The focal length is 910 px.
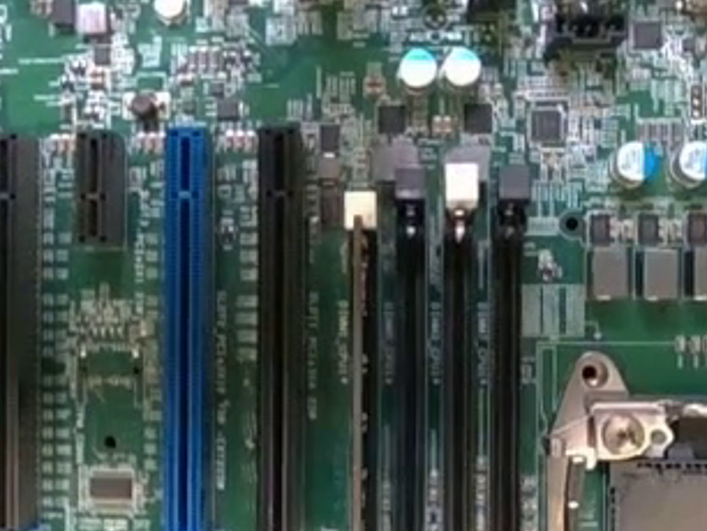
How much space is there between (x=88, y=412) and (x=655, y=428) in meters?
0.125

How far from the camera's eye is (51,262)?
0.679ft

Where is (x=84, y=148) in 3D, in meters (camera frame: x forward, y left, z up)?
(0.197, 0.059, 0.025)

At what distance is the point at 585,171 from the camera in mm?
201

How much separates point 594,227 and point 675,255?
1.8 centimetres

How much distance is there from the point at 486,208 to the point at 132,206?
0.079 metres

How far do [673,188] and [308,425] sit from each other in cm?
9.5

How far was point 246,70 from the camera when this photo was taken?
20.6cm

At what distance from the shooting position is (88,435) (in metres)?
0.205

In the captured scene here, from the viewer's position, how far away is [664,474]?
0.194 meters

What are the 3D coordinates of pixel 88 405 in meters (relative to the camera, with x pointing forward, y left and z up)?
(0.205, 0.061, -0.032)

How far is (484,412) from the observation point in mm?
197

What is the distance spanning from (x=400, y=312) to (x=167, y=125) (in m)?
0.068

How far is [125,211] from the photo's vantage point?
20.6 centimetres

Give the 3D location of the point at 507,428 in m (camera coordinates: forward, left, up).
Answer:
(0.196, -0.033, -0.035)

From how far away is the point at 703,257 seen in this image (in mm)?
192

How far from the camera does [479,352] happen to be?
0.650 feet

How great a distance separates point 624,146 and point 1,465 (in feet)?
0.496
